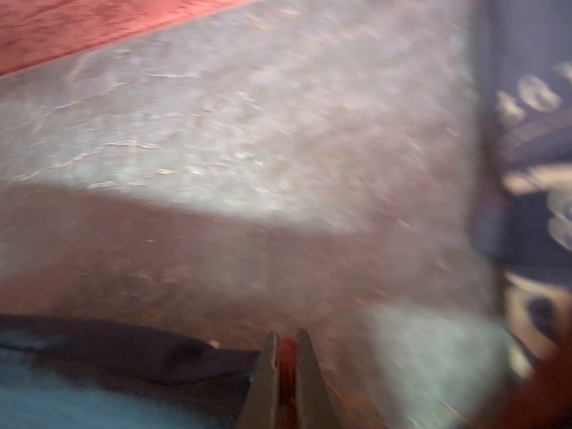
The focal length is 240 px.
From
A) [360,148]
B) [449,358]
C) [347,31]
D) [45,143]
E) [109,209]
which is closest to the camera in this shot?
[449,358]

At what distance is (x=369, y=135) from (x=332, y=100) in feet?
0.129

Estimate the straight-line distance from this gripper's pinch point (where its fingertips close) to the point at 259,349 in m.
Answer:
0.078

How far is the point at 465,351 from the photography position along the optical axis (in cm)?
13.1

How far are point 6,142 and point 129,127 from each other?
21.6 centimetres

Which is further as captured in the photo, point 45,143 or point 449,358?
point 45,143

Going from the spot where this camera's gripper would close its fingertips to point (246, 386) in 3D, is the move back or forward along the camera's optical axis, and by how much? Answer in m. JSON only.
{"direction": "forward", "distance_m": 0.044}

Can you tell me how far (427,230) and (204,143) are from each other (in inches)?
7.18

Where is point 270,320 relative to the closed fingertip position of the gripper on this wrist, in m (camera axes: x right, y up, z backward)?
(-0.008, -0.019, -0.069)

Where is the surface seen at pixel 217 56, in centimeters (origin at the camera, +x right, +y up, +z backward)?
(-6.5, 14.1, -22.5)

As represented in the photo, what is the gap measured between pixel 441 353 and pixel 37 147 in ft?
1.444

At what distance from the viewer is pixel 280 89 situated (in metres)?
0.197

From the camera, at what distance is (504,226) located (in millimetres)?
123

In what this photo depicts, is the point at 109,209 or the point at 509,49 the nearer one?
the point at 509,49

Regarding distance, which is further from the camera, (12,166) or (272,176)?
(12,166)

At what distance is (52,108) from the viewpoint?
292 mm

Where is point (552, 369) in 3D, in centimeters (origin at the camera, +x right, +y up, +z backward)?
(11.5, -6.3, -10.7)

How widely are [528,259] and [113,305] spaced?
0.283m

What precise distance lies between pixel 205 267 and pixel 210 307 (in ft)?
0.093

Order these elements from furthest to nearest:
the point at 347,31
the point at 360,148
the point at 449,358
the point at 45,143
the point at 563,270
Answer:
the point at 45,143, the point at 347,31, the point at 360,148, the point at 449,358, the point at 563,270

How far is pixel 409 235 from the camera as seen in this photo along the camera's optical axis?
14.9cm

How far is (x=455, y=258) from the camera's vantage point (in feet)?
0.459

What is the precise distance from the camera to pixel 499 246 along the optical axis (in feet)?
0.417

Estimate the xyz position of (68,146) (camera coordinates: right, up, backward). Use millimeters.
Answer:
(-248, 73, -268)

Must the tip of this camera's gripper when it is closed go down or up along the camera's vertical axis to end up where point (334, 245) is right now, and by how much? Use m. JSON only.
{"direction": "up", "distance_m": 0.029}

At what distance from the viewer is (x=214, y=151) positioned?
0.672ft

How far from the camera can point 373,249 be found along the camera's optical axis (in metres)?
0.154
